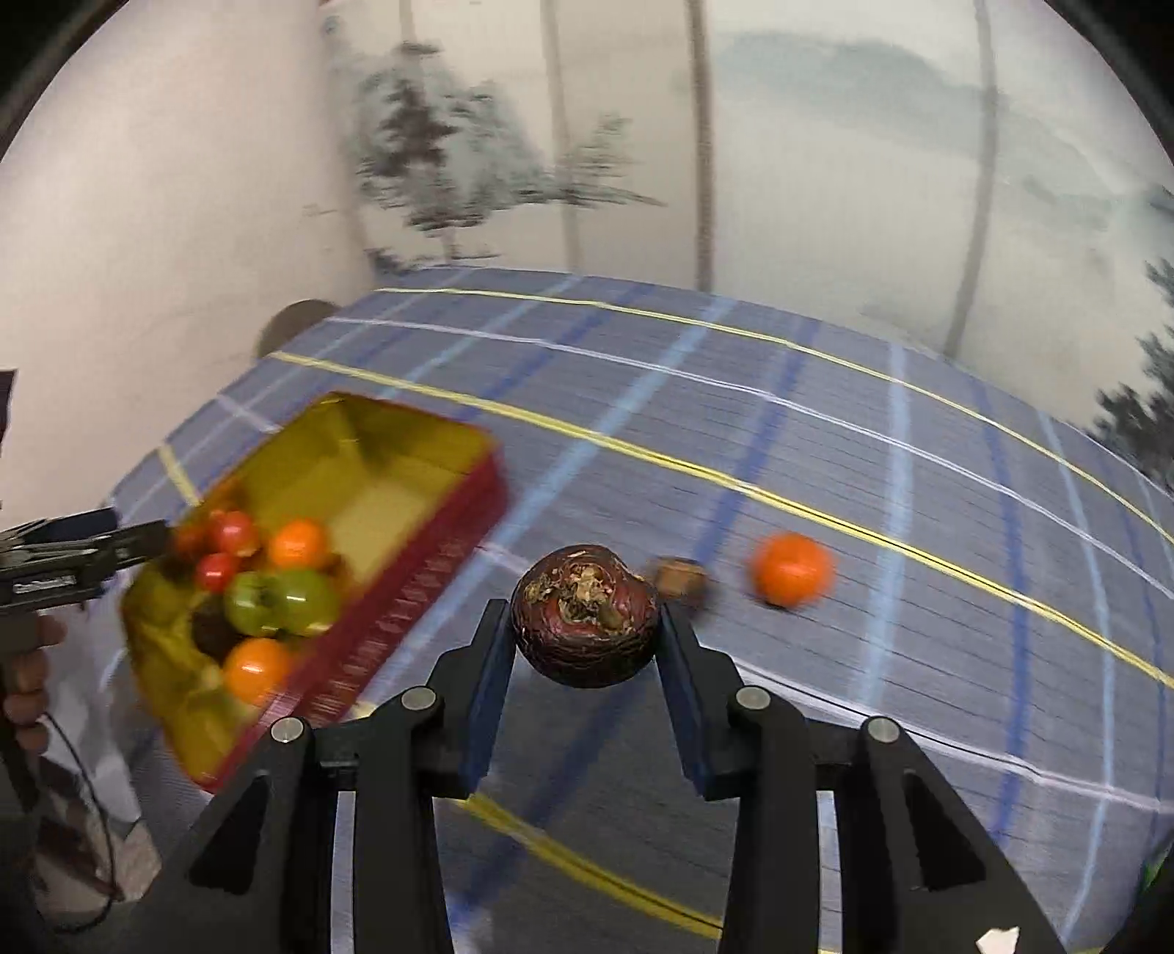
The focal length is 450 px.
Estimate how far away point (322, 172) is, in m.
1.200
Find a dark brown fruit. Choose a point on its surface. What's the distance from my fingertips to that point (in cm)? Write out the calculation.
Where the fingertips would meet: at (587, 622), depth ≈ 12.9 cm
Dark brown fruit: at (585, 614), depth ≈ 10.0 cm
Forward = object depth − fingertip depth = 10.0 − 12.9 = -2.9 cm
Right of the fingertips ≈ -0.1 cm
Down from the fingertips ≈ -1.0 cm
Distance = √(forward² + right² + down²) = √((-2.9)² + (-0.1)² + (-1.0)²) = 3.1 cm
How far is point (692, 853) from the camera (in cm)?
12.9
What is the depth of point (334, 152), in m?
1.183
